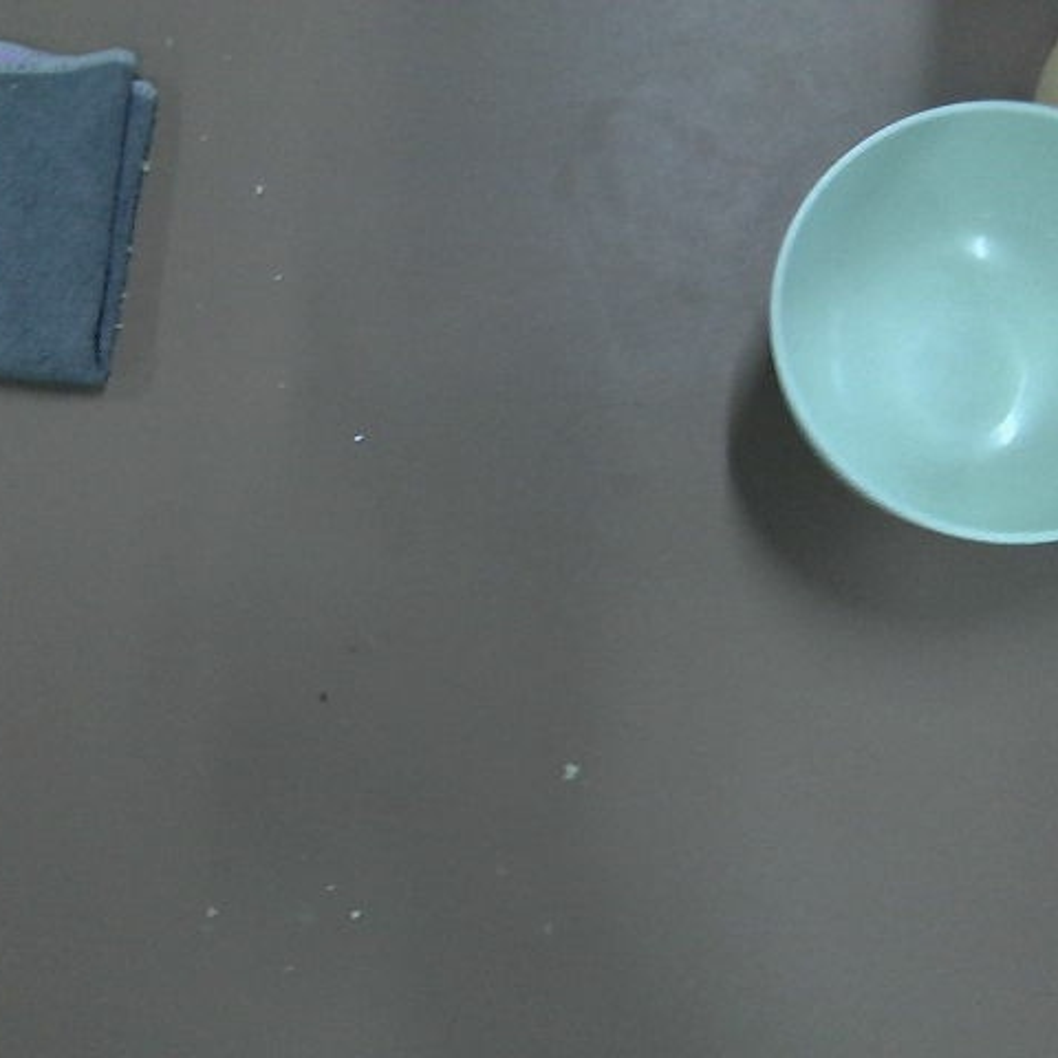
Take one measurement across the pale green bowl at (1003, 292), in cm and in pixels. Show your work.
Physical size ≈ 13.3 cm
Opposite edges: (1003, 102), (1003, 541)
Size in pixels = 541 - 102 = 439 px
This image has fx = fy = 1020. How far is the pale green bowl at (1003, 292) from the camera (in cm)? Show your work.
Depth = focal length * physical size / size in pixels = 1020 * 13.3 / 439 = 30.9 cm
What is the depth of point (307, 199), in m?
0.379
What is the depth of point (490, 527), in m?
0.361
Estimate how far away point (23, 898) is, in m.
0.358
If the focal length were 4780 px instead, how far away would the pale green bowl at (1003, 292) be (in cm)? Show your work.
Depth = focal length * physical size / size in pixels = 4780 * 13.3 / 439 = 144.8 cm
